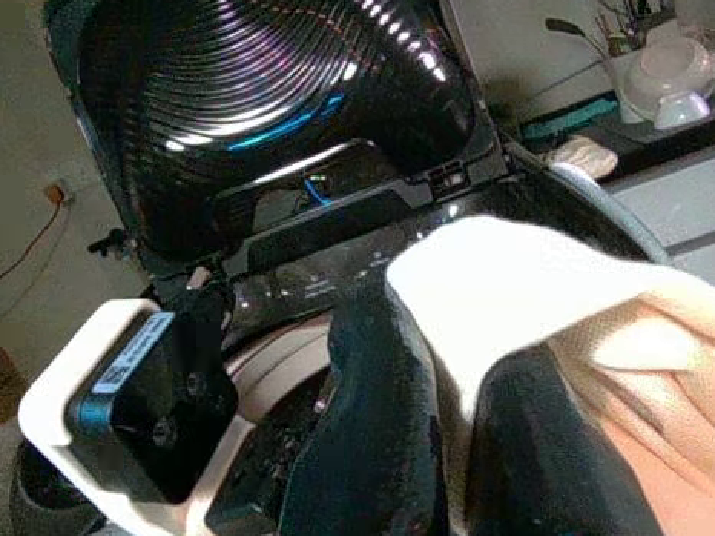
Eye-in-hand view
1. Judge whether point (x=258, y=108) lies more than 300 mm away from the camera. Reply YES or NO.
YES
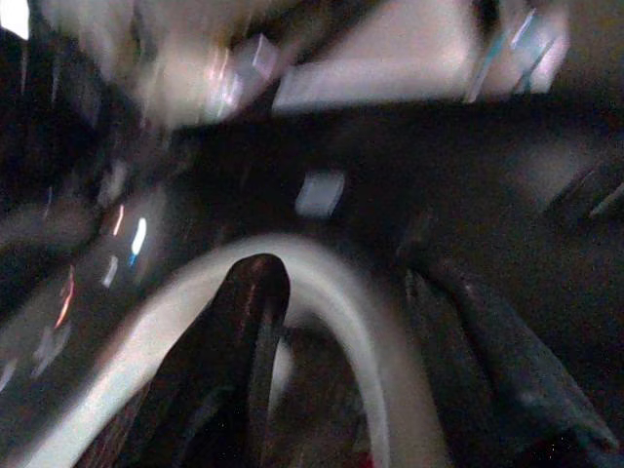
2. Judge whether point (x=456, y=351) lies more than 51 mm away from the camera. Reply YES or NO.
YES
